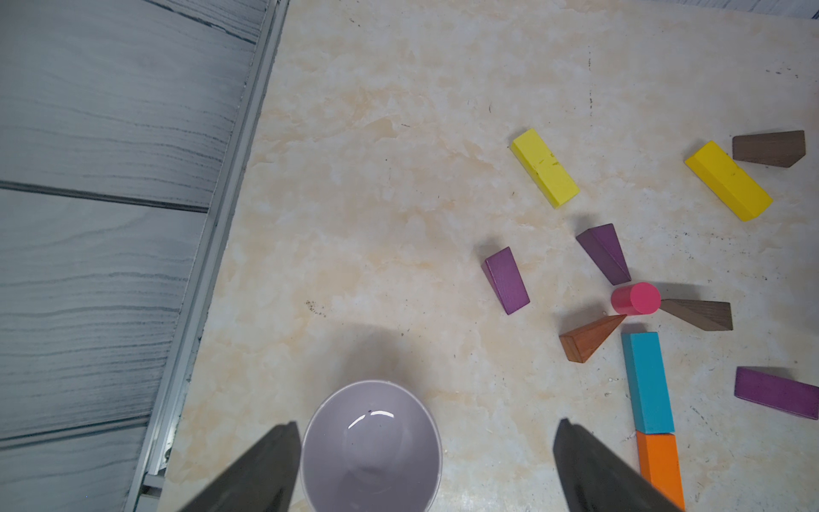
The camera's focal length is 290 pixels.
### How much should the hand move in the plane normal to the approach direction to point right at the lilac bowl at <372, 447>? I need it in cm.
It's 4.6 centimeters to the left and 17.9 centimeters down.

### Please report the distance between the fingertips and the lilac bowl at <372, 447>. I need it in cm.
21.7 centimeters from the fingertips.

